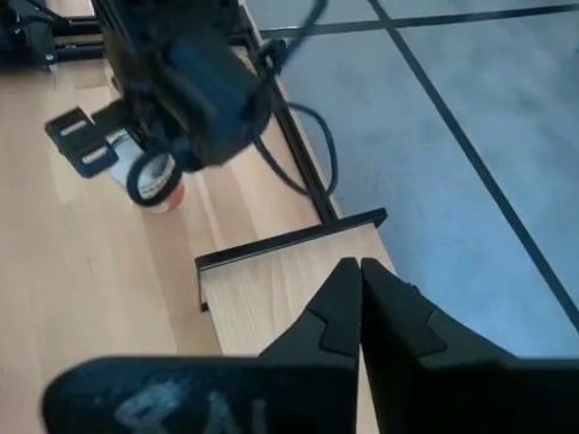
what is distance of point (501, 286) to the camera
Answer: 156.4 cm
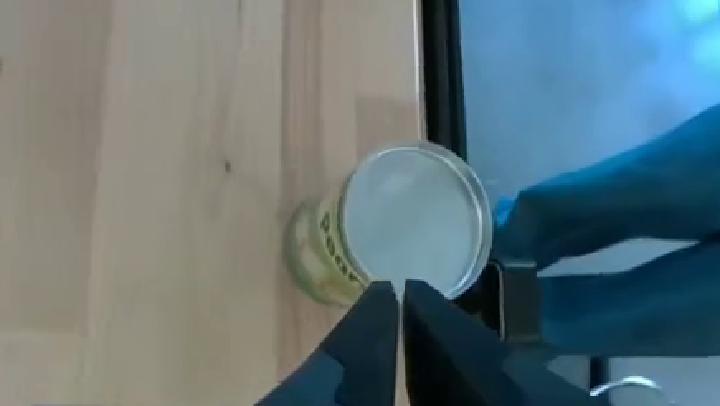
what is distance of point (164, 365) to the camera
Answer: 25.9 cm
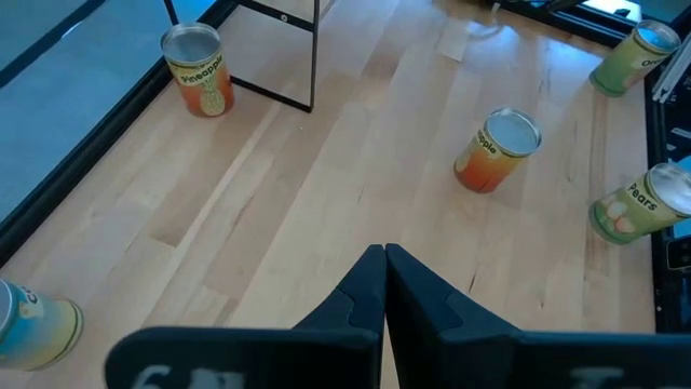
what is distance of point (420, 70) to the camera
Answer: 57.0 cm
